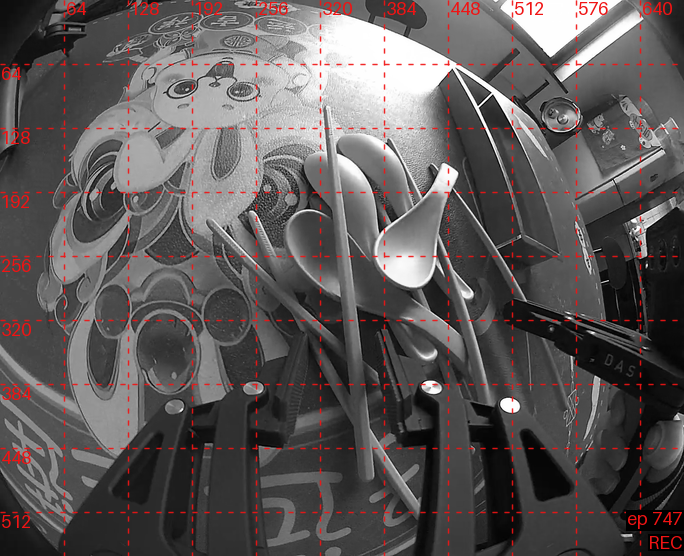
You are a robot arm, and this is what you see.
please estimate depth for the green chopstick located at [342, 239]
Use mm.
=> 130 mm, roughly.
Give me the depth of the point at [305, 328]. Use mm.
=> It's 132 mm away.
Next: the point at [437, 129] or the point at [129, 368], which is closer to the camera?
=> The nearer one is the point at [129, 368].
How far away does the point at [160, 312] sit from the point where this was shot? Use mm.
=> Roughly 107 mm from the viewpoint.
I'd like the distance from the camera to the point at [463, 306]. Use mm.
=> About 151 mm from the camera.
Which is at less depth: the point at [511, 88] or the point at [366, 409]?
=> Looks like the point at [366, 409].
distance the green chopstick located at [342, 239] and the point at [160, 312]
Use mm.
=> Best guess: 99 mm.
